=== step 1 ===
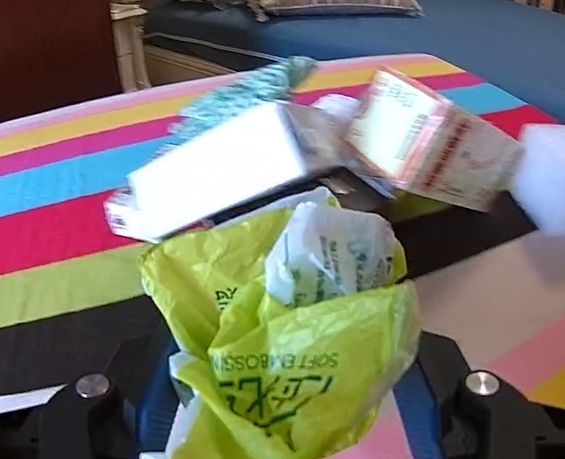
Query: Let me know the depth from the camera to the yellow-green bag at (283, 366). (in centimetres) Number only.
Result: 8.1
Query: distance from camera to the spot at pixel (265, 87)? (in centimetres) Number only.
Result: 24.9
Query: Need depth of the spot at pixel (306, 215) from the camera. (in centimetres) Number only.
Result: 9.8
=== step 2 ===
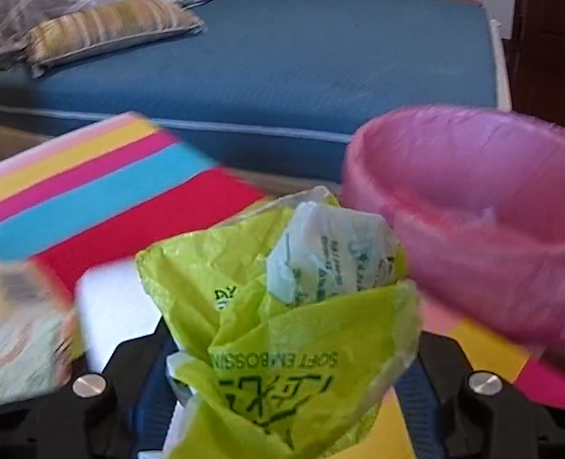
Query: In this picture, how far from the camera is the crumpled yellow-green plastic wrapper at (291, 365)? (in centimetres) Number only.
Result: 8.3
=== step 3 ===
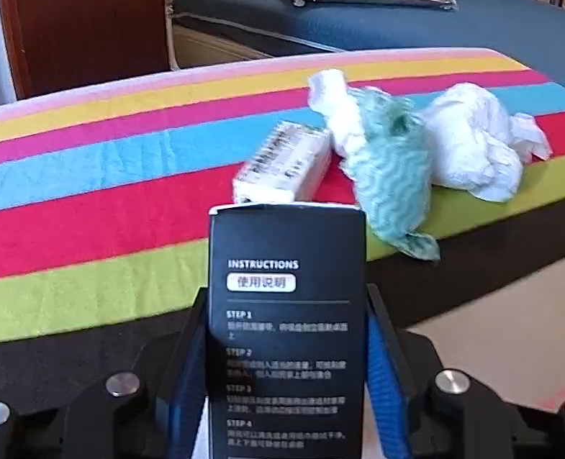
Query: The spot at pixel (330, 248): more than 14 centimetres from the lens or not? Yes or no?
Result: No.
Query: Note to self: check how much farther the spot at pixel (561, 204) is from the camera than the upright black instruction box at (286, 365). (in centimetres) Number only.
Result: 15.3
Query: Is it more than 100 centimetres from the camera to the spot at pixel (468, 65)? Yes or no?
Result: No.
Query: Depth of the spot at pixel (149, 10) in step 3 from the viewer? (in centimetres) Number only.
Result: 64.5
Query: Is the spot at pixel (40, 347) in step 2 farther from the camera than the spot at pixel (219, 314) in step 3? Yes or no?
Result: Yes.
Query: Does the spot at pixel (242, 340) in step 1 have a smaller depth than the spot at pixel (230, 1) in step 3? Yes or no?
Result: Yes.
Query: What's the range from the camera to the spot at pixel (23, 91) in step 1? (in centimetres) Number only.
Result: 61.7
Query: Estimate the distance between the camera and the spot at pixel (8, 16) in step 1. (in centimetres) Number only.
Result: 54.0
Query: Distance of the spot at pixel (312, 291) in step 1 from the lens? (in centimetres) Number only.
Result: 9.5
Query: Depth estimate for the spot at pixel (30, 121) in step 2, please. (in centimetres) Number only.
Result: 120.1
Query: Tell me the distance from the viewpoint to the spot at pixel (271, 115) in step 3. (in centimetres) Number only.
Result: 34.3
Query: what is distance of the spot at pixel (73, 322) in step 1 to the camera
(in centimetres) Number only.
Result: 20.6
